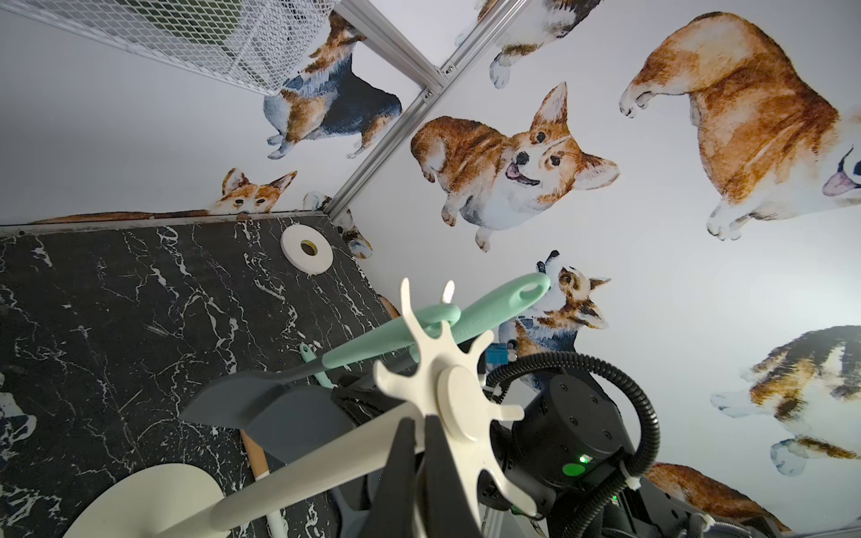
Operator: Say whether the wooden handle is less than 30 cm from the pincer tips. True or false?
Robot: False
